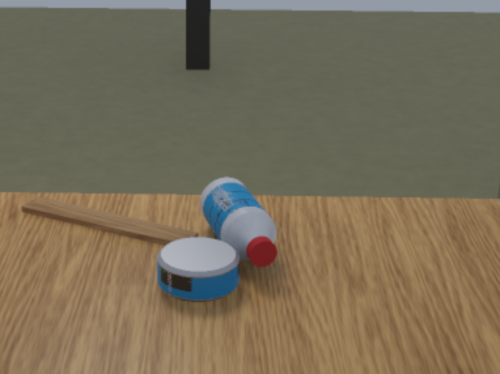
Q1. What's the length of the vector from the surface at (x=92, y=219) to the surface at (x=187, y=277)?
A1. 8 inches

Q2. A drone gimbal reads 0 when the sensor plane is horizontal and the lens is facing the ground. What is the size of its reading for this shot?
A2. 67°

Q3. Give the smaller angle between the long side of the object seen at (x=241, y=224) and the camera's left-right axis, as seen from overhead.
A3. 72°

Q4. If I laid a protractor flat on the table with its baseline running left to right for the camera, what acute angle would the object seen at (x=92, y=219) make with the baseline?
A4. 24°

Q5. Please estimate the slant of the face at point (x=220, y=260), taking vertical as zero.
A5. 89°

